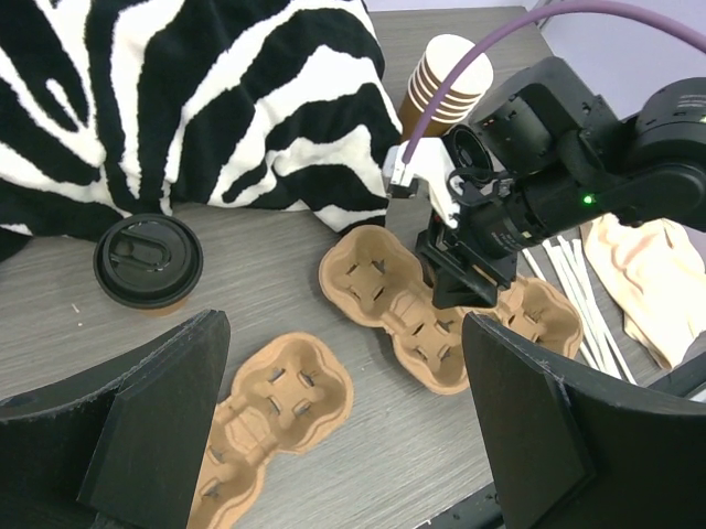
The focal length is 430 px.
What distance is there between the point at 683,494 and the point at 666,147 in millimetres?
249

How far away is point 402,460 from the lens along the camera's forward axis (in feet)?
1.54

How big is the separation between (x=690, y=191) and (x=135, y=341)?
1.537 feet

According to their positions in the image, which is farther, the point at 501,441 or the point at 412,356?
the point at 412,356

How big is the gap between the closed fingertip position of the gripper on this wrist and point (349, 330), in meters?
0.36

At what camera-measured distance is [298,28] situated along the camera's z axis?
42.5 cm

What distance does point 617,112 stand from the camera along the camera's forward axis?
78.3 cm

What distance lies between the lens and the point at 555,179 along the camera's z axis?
0.30m

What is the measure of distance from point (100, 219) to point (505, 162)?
0.38 m

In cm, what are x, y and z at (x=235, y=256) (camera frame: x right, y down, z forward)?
(-13.6, -1.2, 49.7)

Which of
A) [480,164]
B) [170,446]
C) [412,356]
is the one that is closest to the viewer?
[170,446]

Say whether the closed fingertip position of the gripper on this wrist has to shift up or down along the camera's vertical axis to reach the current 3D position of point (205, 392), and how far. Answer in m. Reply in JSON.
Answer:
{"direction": "down", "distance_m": 0.018}

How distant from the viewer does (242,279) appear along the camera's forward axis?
0.49 metres

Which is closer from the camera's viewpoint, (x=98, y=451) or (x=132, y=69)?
(x=98, y=451)

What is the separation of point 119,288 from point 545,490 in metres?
0.36

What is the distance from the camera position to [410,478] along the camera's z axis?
18.36 inches

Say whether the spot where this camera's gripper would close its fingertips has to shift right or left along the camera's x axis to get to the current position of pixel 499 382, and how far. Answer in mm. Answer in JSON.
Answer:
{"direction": "right", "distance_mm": 41}

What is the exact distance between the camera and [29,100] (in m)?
0.34

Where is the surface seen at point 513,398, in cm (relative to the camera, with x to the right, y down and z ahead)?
(3.8, 3.2, 10.3)

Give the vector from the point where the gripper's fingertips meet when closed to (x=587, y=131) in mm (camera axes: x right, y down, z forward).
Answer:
(151, -104, 122)

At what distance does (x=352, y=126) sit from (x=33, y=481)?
455mm

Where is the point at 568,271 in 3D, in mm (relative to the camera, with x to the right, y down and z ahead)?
(314, 7, 630)

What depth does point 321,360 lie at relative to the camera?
0.43 metres

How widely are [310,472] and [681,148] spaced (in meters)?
0.41

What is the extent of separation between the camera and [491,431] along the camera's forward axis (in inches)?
4.68

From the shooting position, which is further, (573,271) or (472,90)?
(573,271)

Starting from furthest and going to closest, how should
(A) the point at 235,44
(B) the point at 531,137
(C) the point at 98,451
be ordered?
1. (A) the point at 235,44
2. (B) the point at 531,137
3. (C) the point at 98,451
